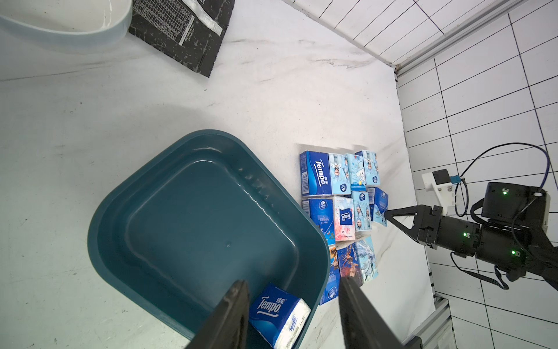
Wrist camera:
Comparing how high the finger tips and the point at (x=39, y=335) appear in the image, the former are higher.
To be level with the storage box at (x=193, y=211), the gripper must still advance 13.6 cm.
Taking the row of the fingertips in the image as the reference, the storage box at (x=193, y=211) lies above it.
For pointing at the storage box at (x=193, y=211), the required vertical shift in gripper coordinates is down.
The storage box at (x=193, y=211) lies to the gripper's left.
